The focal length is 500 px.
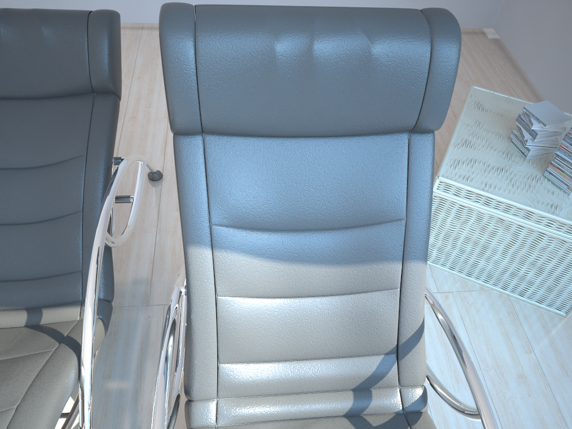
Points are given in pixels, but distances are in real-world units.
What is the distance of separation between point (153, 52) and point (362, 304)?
260 centimetres

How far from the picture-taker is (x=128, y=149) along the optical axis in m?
2.68

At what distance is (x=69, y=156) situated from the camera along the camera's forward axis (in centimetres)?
173

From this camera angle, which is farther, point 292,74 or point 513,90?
point 513,90

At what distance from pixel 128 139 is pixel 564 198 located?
7.03 feet

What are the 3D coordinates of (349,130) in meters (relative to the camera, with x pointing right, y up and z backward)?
(0.17, 0.23, -1.33)

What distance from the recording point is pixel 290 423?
1.41 m

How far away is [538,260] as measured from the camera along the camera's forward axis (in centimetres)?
202

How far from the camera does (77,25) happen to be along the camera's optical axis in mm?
1712

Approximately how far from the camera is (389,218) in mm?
1370

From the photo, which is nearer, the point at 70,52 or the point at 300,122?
the point at 300,122

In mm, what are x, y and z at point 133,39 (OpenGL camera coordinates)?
(-1060, 1211, -3437)

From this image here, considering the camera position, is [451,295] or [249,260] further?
[451,295]

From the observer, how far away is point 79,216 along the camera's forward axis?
1.69 m

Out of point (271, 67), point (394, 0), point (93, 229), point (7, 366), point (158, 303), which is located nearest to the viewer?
point (271, 67)

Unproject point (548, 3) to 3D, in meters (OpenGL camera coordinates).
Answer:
(1.67, 1.34, -3.14)

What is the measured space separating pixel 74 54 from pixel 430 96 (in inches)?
48.2

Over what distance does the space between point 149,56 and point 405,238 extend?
8.39ft

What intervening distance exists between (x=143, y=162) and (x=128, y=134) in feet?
2.22

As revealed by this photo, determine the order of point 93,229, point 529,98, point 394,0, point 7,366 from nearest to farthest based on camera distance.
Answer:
point 7,366
point 93,229
point 529,98
point 394,0

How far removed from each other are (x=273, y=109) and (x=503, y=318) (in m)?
1.48

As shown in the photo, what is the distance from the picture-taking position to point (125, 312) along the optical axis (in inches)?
79.7

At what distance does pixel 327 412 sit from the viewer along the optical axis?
4.71 ft
